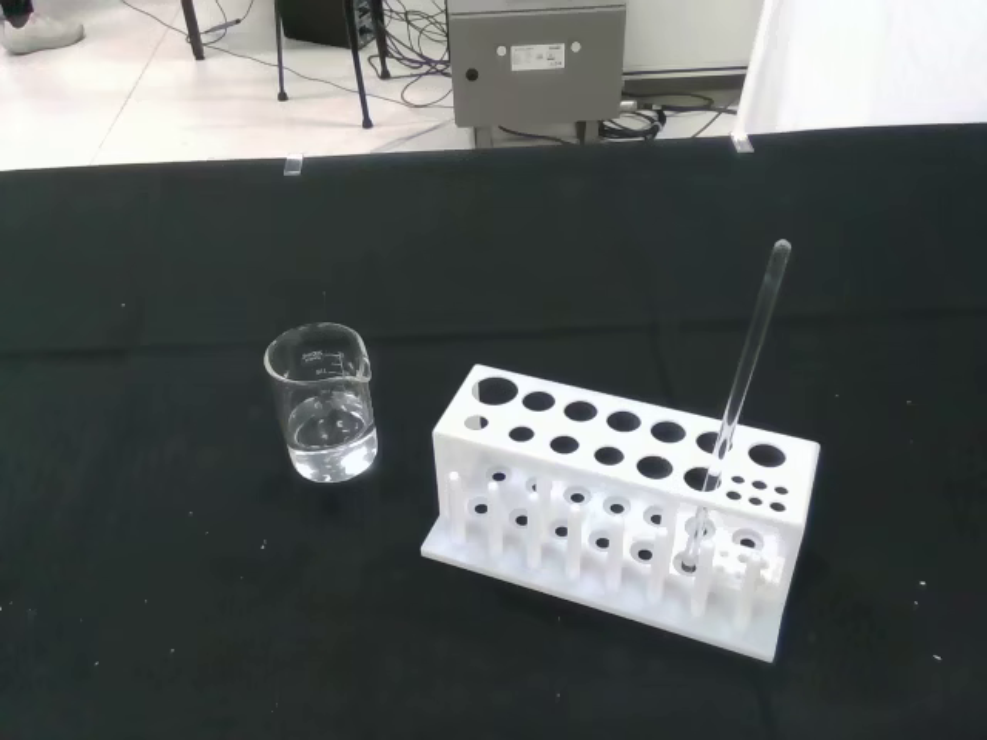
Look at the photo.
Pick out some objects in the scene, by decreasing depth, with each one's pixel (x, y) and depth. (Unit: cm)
white shoe: [40, 31], 313.9 cm
black cable: [654, 119], 272.7 cm
gray metal box: [515, 62], 235.0 cm
glass beaker: [320, 373], 68.1 cm
white test tube rack: [588, 498], 57.7 cm

